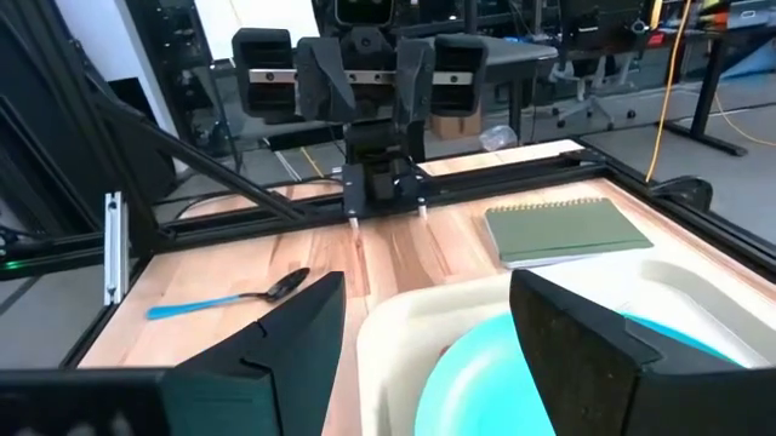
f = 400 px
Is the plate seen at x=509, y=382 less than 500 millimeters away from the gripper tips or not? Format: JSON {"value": true}
